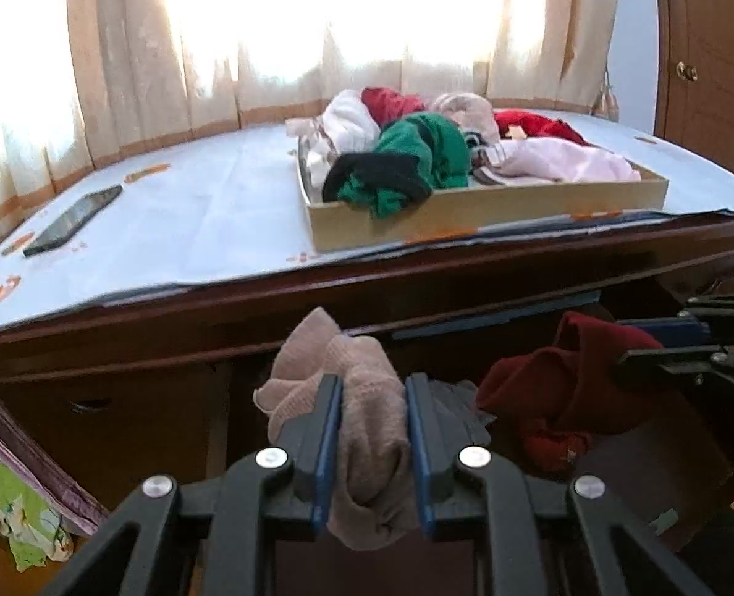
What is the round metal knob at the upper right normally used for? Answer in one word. Opening
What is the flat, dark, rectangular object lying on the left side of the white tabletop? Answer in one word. Phone
please estimate depth for the beige knitted garment at pixel (369, 424)
Reply in plain English. The camera sees the beige knitted garment at pixel (369, 424) at a depth of 101 millimeters.
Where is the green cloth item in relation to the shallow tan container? The green cloth item is in the shallow tan container, on top of the table.
